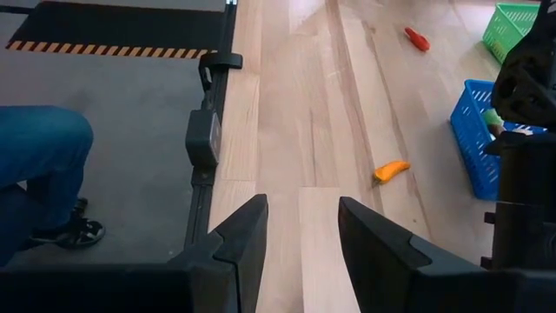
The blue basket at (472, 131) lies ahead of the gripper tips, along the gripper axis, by 0.226 m.
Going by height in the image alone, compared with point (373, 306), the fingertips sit higher.
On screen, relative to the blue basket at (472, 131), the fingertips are lower.
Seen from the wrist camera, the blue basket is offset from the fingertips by 0.217 m to the right.
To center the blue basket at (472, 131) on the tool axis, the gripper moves 0.217 m to the right and 0.030 m down.
